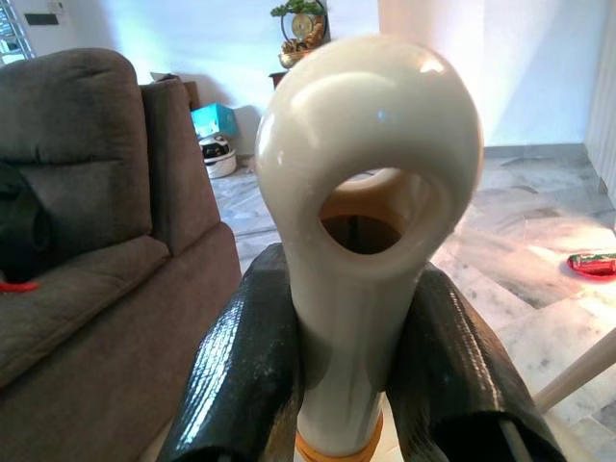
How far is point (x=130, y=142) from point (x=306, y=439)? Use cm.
About 83.8 cm

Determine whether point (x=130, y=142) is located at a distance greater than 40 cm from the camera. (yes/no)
Yes

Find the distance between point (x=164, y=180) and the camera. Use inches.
About 34.5 in

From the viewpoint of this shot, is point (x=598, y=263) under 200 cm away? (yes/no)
Yes

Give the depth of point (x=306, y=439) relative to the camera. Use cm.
About 9.4 cm

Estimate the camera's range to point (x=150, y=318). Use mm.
About 820 mm

